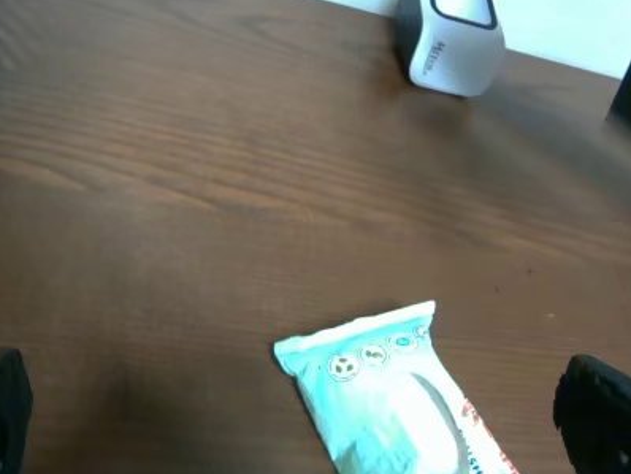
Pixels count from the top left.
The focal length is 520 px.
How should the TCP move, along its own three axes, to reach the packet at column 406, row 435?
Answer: Right 4.1 cm, down 10.1 cm, forward 7.3 cm.
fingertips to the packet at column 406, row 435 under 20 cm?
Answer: Yes.
